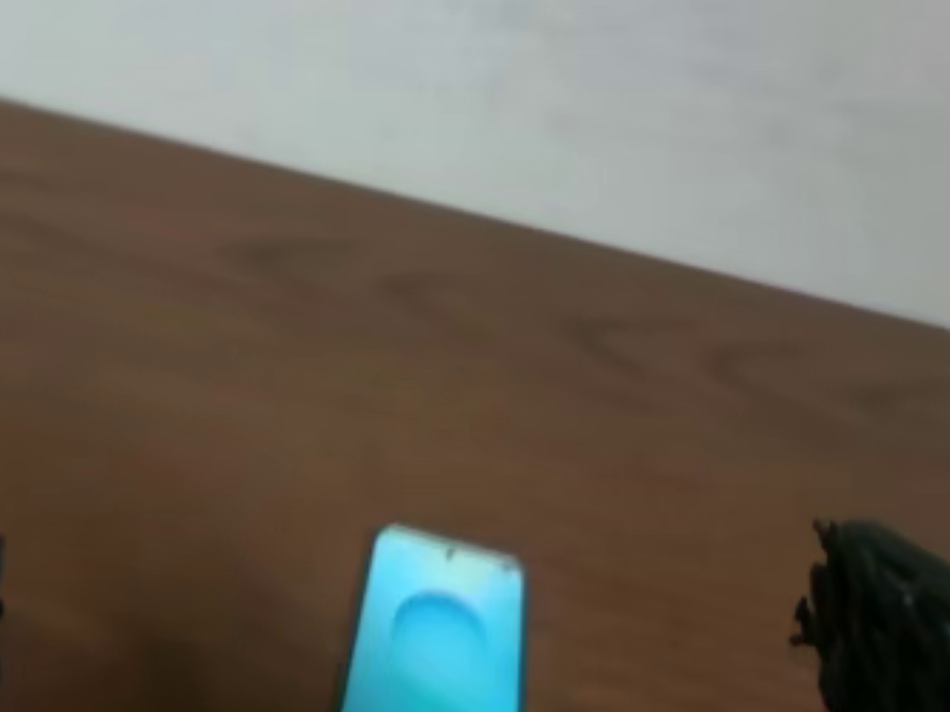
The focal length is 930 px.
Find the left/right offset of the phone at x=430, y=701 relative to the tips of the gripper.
right 1.1 cm
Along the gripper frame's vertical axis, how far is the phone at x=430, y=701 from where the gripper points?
down 23.4 cm
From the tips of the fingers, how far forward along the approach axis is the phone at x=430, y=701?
16.4 cm
